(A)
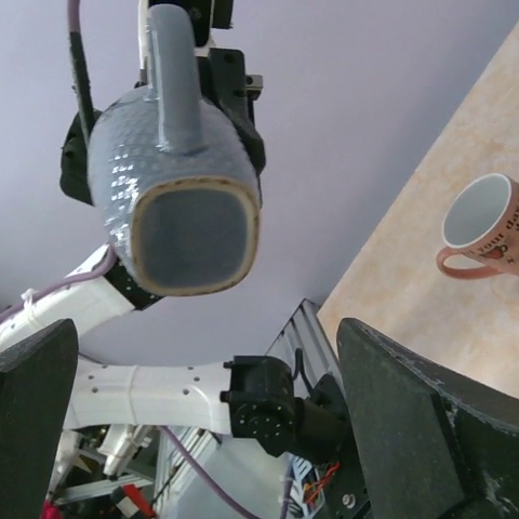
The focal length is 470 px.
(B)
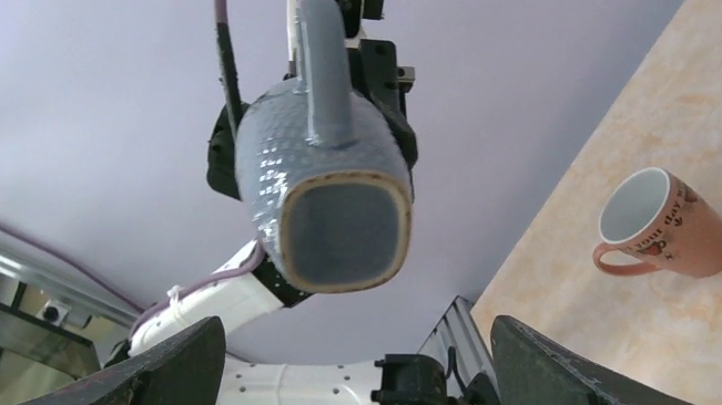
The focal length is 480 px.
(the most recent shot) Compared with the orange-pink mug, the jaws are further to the left in the image.
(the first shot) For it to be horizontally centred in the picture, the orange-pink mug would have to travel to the left.
